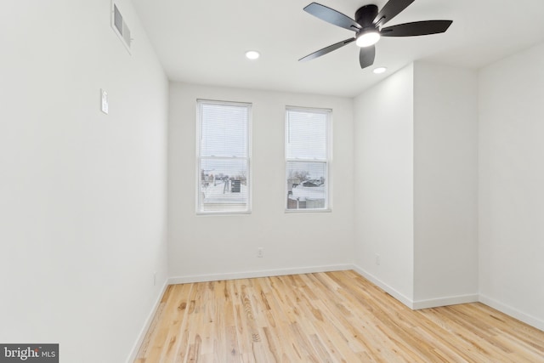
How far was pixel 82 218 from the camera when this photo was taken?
1232 mm

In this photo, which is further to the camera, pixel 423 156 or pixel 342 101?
pixel 342 101

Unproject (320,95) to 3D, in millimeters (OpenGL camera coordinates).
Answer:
(752, 1345, -3877)

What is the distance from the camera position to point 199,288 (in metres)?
3.21

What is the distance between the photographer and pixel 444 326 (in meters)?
2.39

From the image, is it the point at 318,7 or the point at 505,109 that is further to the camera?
the point at 505,109

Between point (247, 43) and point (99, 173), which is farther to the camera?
point (247, 43)

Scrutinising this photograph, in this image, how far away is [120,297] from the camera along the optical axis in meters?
1.70

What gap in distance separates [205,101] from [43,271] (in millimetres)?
2975

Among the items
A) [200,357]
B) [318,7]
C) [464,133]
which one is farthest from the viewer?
[464,133]

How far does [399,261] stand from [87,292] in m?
3.02

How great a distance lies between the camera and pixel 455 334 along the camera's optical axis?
225 cm

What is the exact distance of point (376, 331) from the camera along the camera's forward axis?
230 cm

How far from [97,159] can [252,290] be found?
2.45 metres

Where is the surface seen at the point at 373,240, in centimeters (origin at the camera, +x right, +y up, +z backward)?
(144, -83, -350)

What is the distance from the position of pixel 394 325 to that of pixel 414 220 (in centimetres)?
109

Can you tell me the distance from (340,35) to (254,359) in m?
2.87

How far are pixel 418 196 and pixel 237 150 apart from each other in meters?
2.41

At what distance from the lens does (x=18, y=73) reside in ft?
2.72

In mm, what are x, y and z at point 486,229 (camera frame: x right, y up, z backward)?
(2460, -555, -2836)

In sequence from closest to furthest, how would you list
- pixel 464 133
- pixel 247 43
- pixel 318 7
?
pixel 318 7 < pixel 247 43 < pixel 464 133

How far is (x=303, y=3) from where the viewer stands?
1.88 m

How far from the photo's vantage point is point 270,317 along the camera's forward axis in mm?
2516
